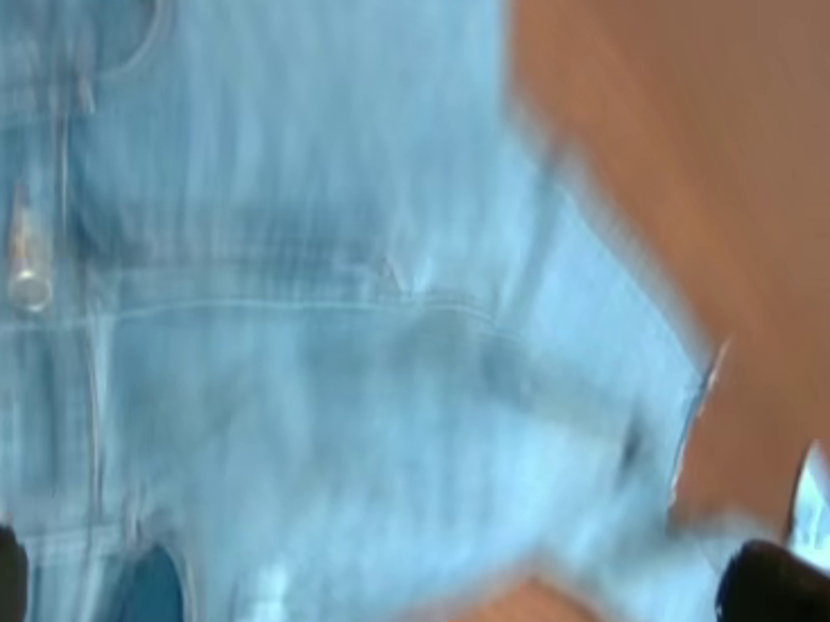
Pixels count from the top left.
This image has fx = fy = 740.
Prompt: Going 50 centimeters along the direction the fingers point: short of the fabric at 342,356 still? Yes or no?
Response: No

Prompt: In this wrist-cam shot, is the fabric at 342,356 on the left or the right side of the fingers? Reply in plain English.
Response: The fabric at 342,356 lies to the gripper's left.

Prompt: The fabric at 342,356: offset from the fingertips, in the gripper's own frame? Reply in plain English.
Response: It's 1.7 centimeters to the left, 11.6 centimeters down and 25.4 centimeters forward.

